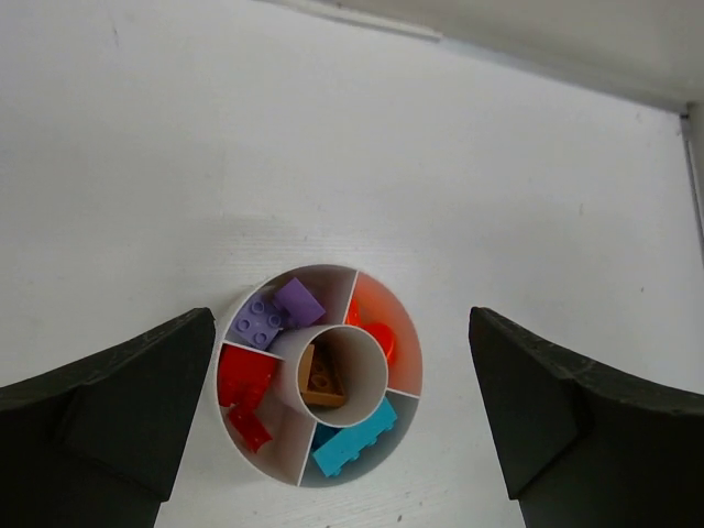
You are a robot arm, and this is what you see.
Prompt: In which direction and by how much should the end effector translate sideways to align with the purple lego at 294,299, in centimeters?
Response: Measured sideways from the fingers, the position of the purple lego at 294,299 is 3.5cm left.

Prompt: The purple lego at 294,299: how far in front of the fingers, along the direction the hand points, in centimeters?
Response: To be level with the purple lego at 294,299, the gripper must still advance 8.8cm.

